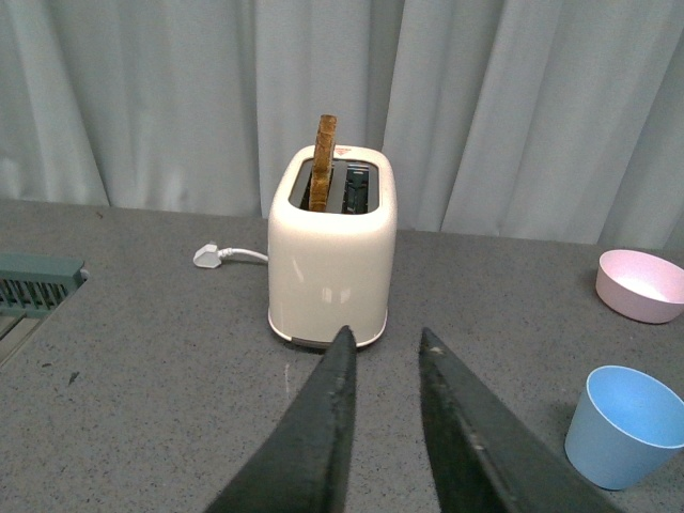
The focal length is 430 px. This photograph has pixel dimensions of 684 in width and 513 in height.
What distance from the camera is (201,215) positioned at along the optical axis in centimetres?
73.5

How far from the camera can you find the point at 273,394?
42.7 cm

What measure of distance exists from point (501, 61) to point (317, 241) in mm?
382

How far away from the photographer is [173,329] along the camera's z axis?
496mm

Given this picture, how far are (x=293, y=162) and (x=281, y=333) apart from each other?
0.650 feet

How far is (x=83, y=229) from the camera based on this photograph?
0.680 meters

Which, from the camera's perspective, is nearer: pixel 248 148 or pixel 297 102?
pixel 297 102

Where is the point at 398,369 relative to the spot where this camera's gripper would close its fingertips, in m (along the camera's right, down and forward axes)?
(0.052, 0.097, 0.363)

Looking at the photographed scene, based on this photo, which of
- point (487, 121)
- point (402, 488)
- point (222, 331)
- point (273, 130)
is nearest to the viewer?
point (402, 488)

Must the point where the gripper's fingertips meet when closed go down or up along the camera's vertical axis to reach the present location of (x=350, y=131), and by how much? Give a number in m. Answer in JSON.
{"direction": "up", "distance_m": 0.214}

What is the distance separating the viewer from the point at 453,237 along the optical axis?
0.715 m

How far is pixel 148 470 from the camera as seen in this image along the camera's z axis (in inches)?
13.99

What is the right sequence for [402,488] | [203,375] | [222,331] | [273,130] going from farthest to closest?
[273,130] > [222,331] > [203,375] > [402,488]

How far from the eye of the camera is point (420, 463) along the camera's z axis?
0.375 m

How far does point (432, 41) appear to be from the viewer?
56.0cm

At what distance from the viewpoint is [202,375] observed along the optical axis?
44.2 centimetres

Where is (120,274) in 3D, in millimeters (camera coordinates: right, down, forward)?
(-303, 16, 582)

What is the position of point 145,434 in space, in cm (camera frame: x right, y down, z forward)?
(-17.7, 15.5, 38.3)

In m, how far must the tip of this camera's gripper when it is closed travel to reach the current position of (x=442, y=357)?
0.019

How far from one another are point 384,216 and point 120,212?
53.3 cm

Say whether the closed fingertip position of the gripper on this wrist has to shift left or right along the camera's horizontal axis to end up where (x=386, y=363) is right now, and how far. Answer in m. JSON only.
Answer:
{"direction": "right", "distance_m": 0.039}

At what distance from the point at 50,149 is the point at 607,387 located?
0.825 m

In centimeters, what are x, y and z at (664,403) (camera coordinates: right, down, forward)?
(27.4, 11.9, 35.9)

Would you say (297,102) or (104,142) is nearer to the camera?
(297,102)

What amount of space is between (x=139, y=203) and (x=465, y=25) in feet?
1.950

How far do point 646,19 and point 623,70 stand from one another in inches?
2.29
